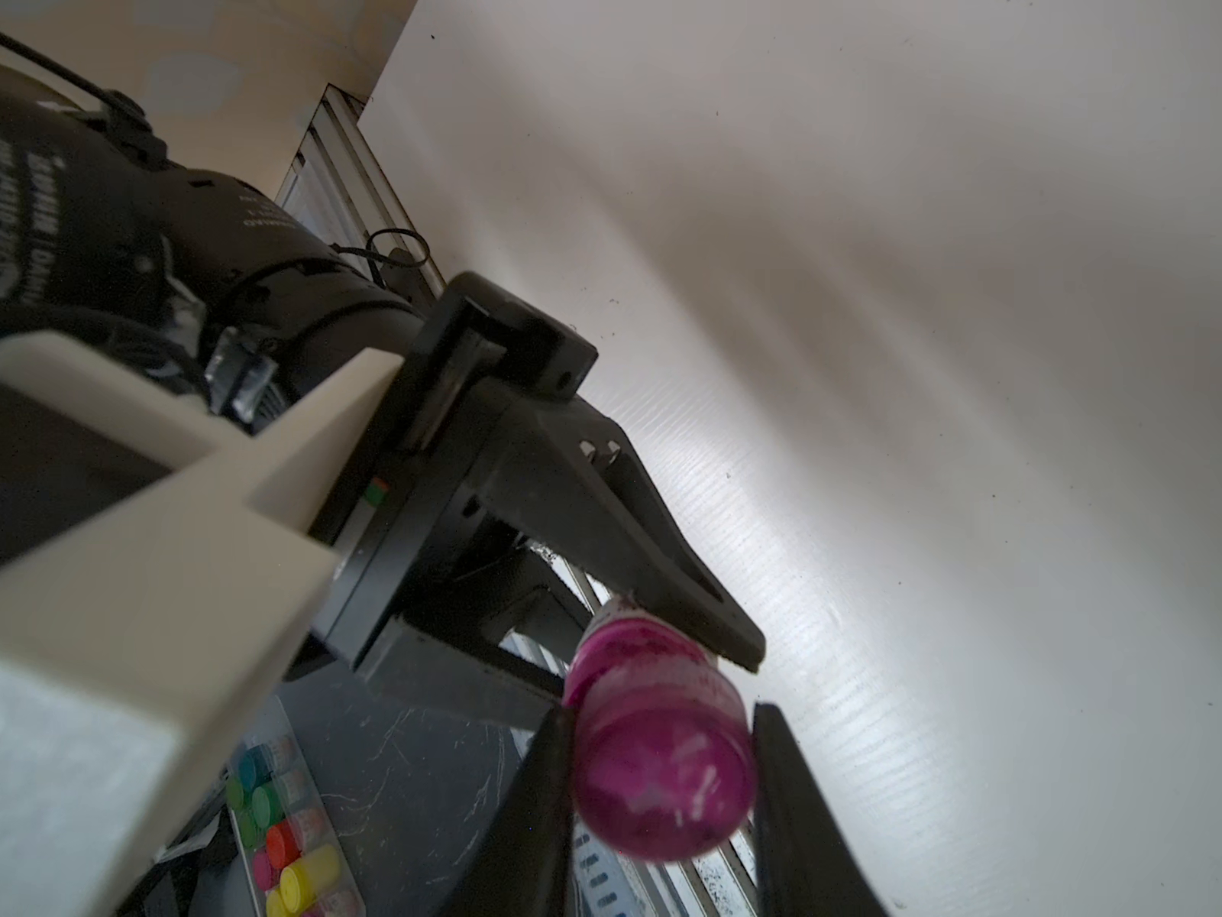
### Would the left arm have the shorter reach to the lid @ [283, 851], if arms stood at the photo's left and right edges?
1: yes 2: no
1

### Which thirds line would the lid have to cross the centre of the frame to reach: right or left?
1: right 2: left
1

